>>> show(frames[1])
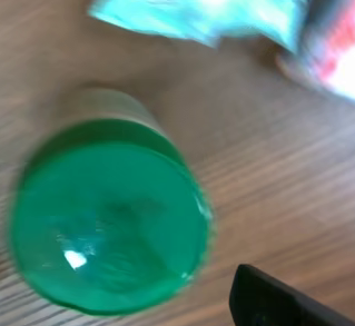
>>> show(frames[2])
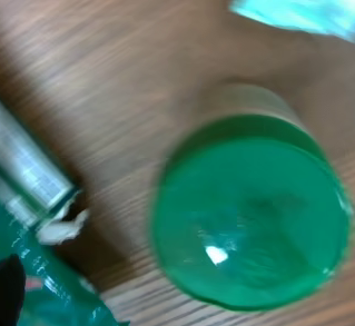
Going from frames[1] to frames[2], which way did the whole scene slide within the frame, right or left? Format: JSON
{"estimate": "right"}
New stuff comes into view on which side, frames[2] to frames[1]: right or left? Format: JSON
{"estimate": "right"}
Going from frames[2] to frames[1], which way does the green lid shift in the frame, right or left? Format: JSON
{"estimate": "left"}
